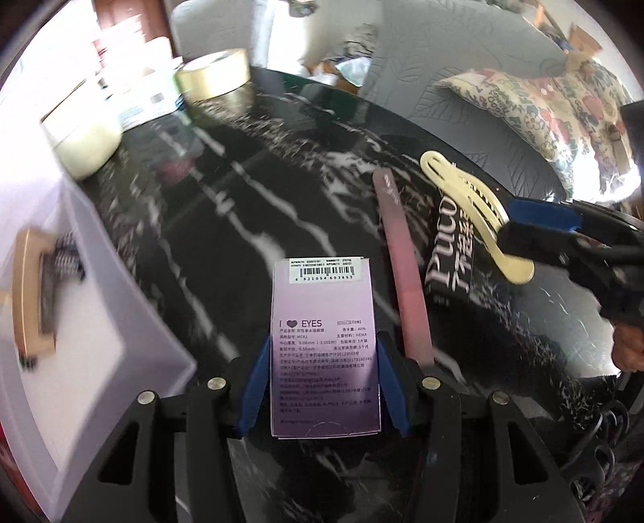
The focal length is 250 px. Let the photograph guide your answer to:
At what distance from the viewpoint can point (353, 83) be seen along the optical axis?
1.195 metres

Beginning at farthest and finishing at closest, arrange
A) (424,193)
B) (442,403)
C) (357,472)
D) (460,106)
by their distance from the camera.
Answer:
(460,106) > (424,193) > (357,472) > (442,403)

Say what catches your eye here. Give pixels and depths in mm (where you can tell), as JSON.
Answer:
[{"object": "open lilac-white gift box", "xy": [80, 290]}, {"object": "long pink-brown tube box", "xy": [403, 261], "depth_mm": 132}, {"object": "clip", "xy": [463, 192], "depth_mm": 129}]

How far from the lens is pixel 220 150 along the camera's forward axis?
0.192 m

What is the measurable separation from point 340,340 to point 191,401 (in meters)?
0.071

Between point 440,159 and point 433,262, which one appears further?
point 440,159

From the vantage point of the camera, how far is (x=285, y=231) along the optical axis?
15.4 cm

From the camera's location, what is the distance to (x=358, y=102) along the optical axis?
23.0 cm

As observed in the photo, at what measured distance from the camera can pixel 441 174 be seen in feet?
0.484

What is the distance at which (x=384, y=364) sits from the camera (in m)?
0.097

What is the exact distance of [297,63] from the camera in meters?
1.377

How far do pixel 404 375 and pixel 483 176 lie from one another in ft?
0.678

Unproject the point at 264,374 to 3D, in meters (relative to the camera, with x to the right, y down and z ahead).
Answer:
(-0.024, 0.044, 0.098)

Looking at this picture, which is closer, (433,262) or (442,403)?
(442,403)

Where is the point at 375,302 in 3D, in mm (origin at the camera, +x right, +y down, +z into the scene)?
(31, 17, 136)

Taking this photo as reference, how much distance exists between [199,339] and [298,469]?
90 millimetres

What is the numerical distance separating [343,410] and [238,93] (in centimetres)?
34.8

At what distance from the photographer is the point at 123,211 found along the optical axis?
166mm
